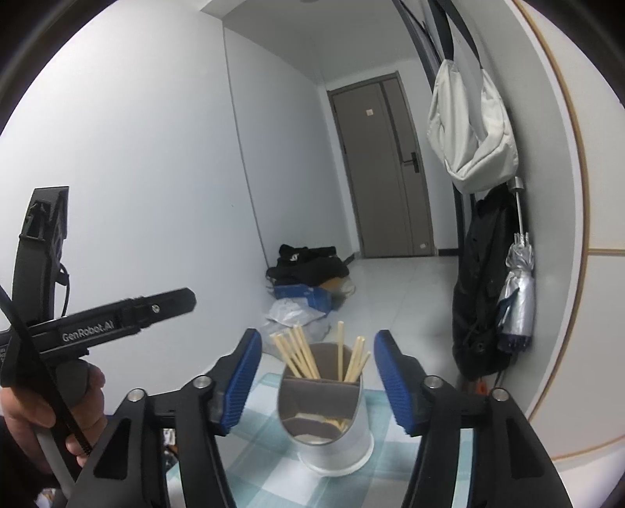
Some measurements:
Input: From the camera, how far is the point at (194,371)?
Output: That's 1.03 m.
Input: What's the distance from my viewpoint to the point at (294,235)?
Output: The point at (294,235) sits about 1.83 m away.
Input: Could you estimate how far the chopsticks @ (299,353) is from the camera?
Output: It's 0.30 m away.
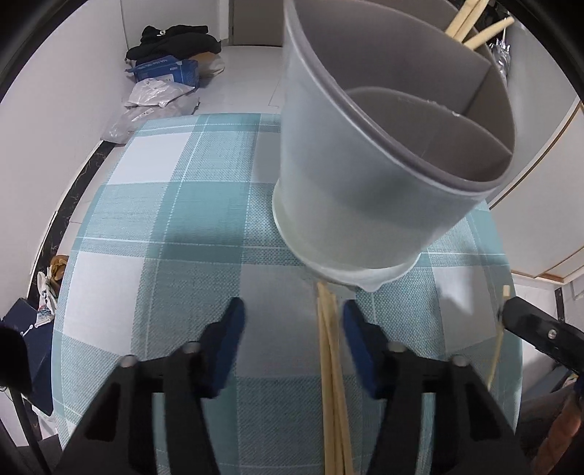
Input: From the camera, how far is the point at (428,407)?
Output: That's 0.11 m.
Input: What's the distance from my viewpoint to the point at (264,293)?
Output: The point at (264,293) sits about 0.14 m away.
Input: Could you estimate how far the white plastic bag @ (157,91) is from the camera?
Output: It's 0.71 m away.
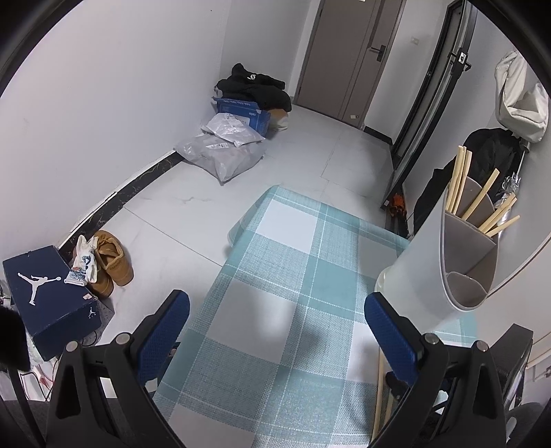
Input: From the camera, how far is the point at (153,285)?
Output: That's 0.60 m.
Input: What's the distance from my viewpoint to the loose chopstick @ (379,386)?
Output: The loose chopstick @ (379,386) sits about 0.17 m away.
Input: Could you estimate how far the point at (210,408) is from the camera?
Output: It's 0.13 m away.
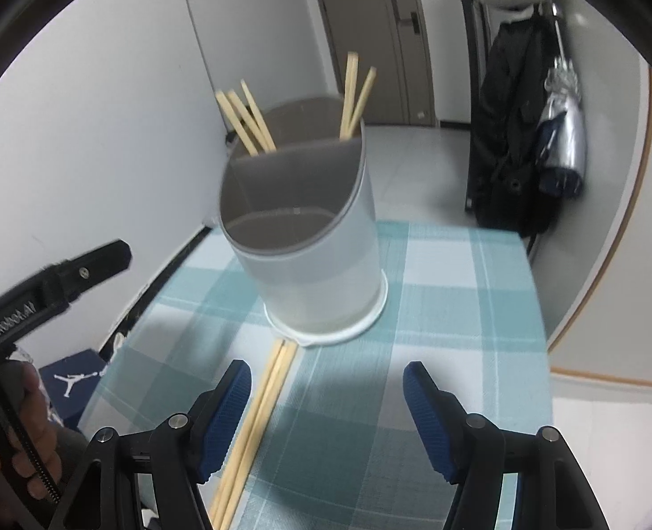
Input: From the camera, how far is the point at (434,66)?
Output: That's 1.73 m.
Input: What's the distance from my viewpoint to the point at (222,362)?
Output: The point at (222,362) sits about 0.23 m away.
Input: Could you estimate how far the point at (120,416) is from the camera?
Output: It's 0.19 m away.
